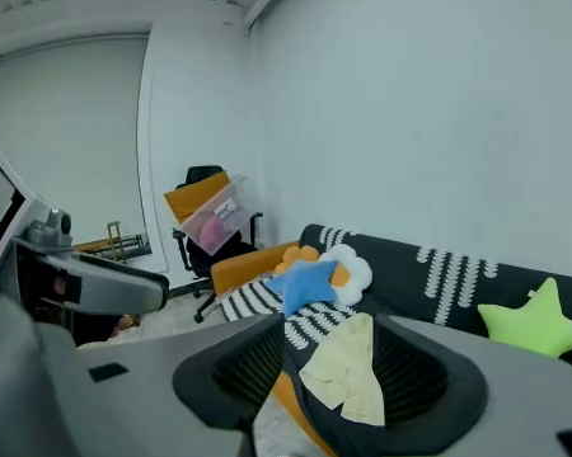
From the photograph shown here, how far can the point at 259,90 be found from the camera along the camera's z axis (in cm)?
165.6

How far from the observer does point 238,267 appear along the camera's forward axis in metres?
1.08

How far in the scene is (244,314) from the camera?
2.807ft

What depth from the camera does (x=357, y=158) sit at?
0.89m

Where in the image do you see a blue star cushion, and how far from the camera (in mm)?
[308, 277], 843 mm

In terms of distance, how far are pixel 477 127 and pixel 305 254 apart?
1.05 m

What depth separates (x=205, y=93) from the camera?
1.54 meters

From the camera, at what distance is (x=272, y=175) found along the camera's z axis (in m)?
1.68

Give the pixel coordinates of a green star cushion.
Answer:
[538,324]

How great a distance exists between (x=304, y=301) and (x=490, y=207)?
816 millimetres

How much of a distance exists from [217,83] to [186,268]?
1656mm

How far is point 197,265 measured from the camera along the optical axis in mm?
1304

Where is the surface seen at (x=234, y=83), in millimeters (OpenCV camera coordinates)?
(-558, -1396, 1625)

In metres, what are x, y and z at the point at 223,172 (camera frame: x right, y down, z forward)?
(-0.547, -0.476, 1.622)

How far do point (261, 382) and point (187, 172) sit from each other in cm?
183.7

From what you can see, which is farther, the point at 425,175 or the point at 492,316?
the point at 425,175

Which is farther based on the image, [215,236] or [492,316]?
[215,236]

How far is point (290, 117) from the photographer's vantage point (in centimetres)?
131.6

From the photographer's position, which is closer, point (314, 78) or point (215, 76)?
point (314, 78)

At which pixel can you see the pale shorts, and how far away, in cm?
[345,370], 48.4 cm
